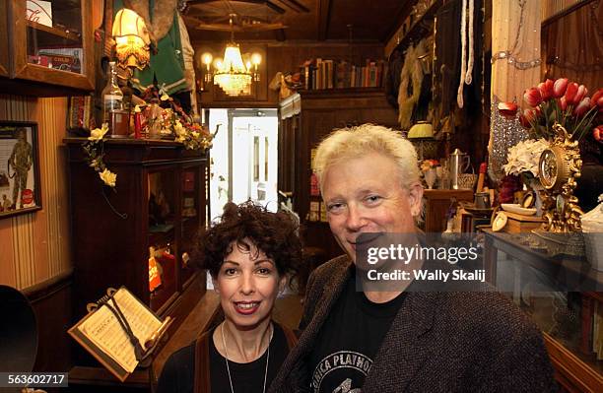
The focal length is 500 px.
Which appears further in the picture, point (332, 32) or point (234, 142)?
point (234, 142)

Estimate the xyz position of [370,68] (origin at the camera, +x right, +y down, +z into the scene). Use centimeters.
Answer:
(79, -145, 566)

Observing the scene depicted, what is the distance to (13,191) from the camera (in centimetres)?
191

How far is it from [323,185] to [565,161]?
0.69m

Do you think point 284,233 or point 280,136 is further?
point 280,136

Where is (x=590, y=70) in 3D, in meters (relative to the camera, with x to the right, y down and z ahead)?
(1.04, -0.46, 1.81)

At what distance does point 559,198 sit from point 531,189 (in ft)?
1.23

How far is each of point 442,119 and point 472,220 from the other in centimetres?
132

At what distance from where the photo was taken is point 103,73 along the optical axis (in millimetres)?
2570

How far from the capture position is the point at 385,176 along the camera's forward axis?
94 cm

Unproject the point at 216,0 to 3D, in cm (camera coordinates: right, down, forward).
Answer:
(-75, -173, 443)

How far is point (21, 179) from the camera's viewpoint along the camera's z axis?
1957mm

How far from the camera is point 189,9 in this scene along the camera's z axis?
4.89 m

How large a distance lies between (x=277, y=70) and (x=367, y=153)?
6.01 metres

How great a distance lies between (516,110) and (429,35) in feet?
8.84

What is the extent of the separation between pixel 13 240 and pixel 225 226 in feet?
3.60

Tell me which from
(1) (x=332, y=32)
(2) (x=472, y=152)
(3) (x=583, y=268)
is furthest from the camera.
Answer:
(1) (x=332, y=32)

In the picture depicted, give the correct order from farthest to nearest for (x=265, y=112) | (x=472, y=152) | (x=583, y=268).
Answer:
1. (x=265, y=112)
2. (x=472, y=152)
3. (x=583, y=268)

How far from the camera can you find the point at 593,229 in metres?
1.12

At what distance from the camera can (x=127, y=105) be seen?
8.27ft

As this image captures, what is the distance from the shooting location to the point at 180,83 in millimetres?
3268

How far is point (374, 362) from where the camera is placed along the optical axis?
0.86 m

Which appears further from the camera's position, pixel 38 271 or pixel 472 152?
pixel 472 152
